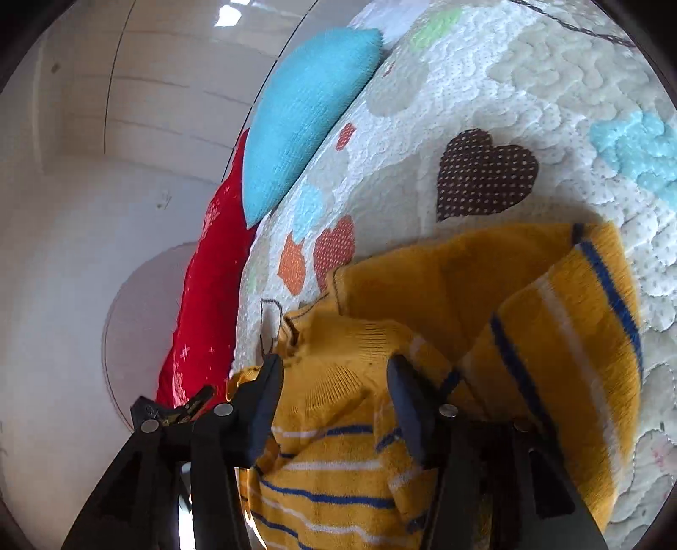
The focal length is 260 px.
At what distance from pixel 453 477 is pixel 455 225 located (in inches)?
5.15

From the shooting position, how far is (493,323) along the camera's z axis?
0.07m

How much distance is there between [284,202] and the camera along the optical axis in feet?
1.48

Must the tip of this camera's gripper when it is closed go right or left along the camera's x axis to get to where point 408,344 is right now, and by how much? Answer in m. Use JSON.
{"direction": "right", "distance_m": 0.031}

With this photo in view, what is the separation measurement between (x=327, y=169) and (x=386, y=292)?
9.27 inches

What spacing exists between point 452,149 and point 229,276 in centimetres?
64.1

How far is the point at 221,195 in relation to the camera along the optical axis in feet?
2.66

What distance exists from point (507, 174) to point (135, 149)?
262.7 centimetres

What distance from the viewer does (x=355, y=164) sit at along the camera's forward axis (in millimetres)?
260

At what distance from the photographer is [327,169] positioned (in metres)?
0.32

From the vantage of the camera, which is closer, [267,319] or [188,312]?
[267,319]

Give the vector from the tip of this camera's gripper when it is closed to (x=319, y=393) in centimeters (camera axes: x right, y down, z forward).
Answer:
(-1.2, 3.7, 4.9)

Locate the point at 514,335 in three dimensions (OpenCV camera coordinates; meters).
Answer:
(0.055, 0.014, 0.065)

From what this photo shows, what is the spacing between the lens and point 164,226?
1.62 m

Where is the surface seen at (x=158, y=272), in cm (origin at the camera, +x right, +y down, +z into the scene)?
(-116.7, -12.4, 143.2)

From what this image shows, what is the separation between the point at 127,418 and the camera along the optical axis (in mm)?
933

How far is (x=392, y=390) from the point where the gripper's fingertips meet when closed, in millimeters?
40

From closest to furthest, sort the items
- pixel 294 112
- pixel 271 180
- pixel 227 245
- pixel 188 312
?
1. pixel 294 112
2. pixel 271 180
3. pixel 188 312
4. pixel 227 245

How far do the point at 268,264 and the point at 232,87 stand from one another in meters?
1.76

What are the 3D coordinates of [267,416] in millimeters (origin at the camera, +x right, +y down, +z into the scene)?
(-25, 47, 88)

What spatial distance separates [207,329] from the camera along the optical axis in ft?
1.95

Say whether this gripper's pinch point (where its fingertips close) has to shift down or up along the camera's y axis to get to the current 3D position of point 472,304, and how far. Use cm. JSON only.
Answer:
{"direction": "up", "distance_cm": 3.0}

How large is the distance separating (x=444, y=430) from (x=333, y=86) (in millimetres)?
391

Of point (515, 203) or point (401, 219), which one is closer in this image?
point (515, 203)

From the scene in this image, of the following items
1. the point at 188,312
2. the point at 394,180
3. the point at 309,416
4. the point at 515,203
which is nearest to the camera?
the point at 515,203

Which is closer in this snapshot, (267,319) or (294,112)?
(294,112)

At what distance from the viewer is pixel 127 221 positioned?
1.44m
